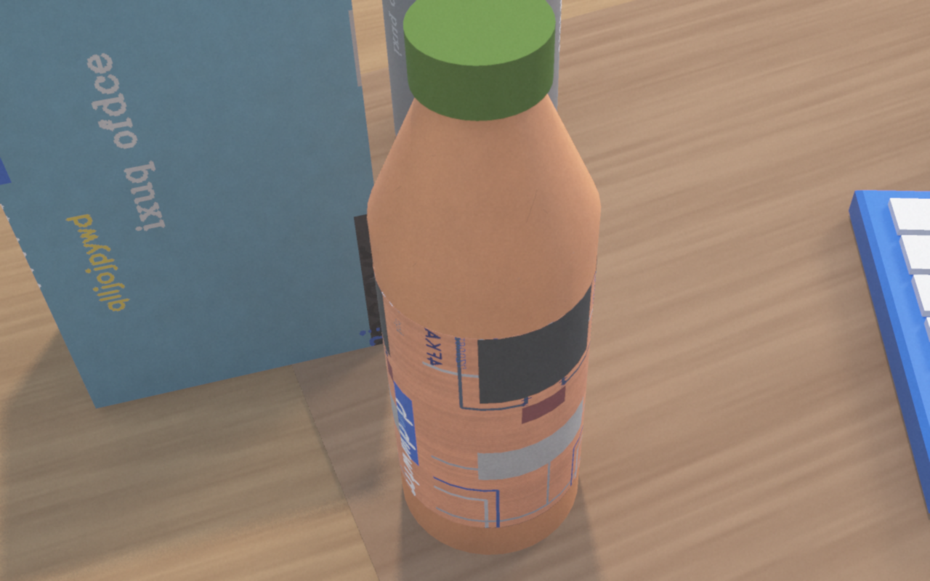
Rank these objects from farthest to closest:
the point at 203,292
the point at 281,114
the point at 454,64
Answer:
the point at 203,292, the point at 281,114, the point at 454,64

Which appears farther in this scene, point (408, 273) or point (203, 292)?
point (203, 292)

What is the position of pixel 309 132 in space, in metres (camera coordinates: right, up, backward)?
(-0.043, 0.043, -0.294)

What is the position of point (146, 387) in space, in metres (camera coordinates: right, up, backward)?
(-0.104, -0.032, -0.349)

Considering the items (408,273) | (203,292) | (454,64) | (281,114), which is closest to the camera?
(454,64)

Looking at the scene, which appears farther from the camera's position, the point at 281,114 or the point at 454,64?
the point at 281,114

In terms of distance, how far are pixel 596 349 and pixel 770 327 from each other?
0.199ft

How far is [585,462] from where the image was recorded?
0.330m

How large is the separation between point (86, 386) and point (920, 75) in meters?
0.359

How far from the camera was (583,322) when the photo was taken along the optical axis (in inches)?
10.05

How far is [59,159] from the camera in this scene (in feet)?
0.915

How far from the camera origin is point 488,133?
0.704 feet

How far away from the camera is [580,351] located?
0.263 meters

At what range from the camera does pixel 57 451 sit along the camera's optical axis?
340mm

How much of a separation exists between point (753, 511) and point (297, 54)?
0.185 meters

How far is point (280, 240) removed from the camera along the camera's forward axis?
319 millimetres

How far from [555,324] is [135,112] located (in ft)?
0.401

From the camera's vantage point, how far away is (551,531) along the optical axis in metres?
0.313

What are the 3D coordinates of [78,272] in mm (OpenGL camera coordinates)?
(-111, 5, -307)

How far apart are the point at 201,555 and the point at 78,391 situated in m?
0.080

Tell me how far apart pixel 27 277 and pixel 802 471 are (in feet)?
0.914

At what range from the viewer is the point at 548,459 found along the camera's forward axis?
0.283 metres
